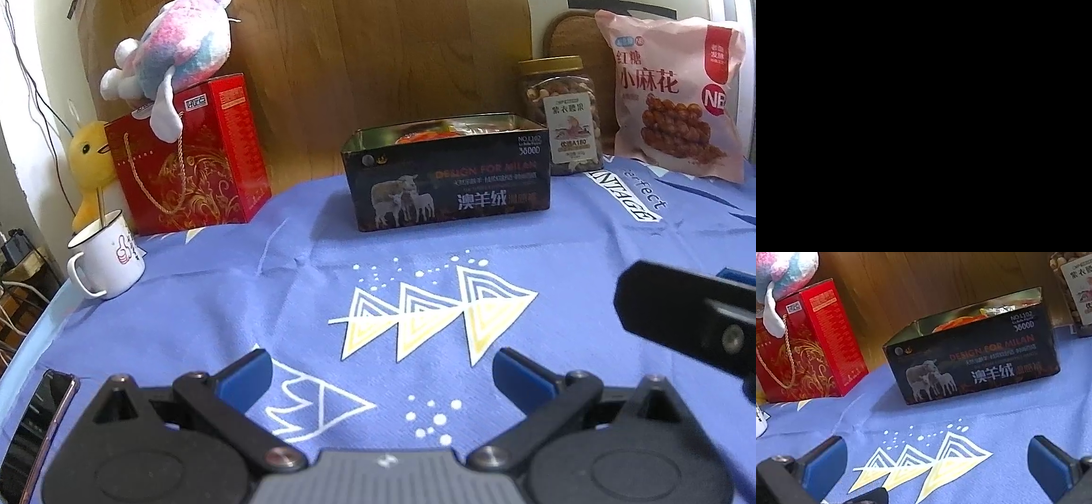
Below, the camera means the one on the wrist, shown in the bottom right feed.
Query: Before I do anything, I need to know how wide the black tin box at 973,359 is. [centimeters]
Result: Roughly 20.1 centimeters.
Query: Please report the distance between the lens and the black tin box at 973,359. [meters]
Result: Roughly 0.394 meters.
